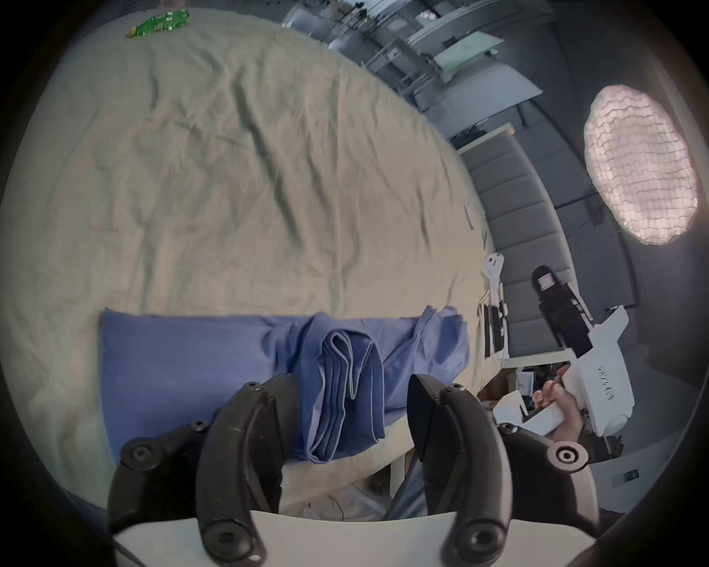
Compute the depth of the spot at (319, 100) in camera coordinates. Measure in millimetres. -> 288 millimetres.
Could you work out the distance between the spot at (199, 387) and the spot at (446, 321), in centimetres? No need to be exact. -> 28 centimetres.
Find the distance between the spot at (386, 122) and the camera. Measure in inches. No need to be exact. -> 17 inches.
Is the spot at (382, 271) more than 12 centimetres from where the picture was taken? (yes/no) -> Yes.
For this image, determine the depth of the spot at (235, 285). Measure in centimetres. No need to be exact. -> 16 centimetres.
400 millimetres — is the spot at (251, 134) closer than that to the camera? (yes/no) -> Yes.
